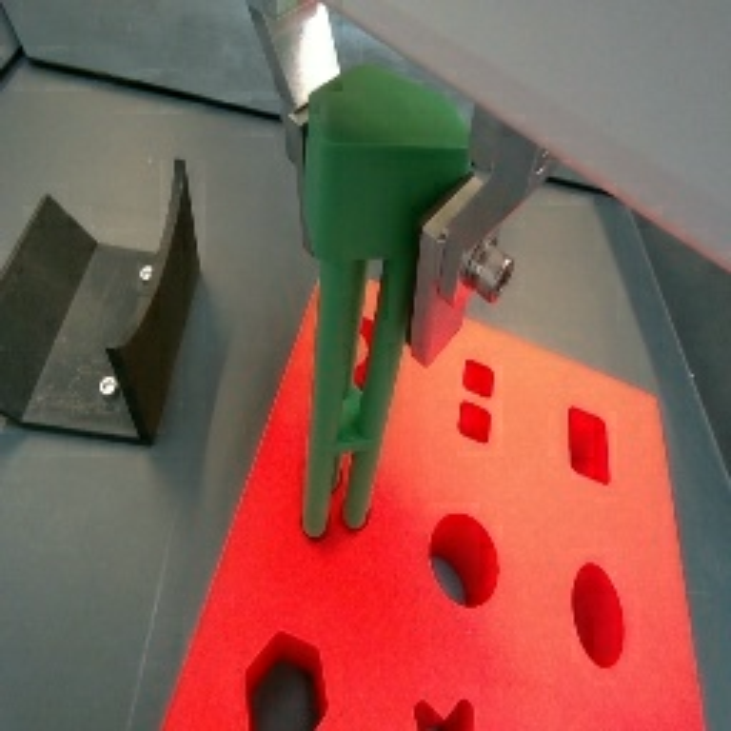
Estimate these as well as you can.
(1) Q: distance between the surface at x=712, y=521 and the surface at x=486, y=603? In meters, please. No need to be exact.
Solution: approx 0.21 meters
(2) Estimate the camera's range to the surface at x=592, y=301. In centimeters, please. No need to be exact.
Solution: Roughly 40 centimeters.
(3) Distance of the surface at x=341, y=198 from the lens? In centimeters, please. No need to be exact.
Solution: Maybe 11 centimeters.
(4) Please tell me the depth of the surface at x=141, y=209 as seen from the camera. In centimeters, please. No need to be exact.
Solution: I'd estimate 37 centimeters.
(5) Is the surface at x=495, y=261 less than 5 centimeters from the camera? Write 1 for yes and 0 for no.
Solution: 0
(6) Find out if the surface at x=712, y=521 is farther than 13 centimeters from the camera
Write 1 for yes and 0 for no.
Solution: 1
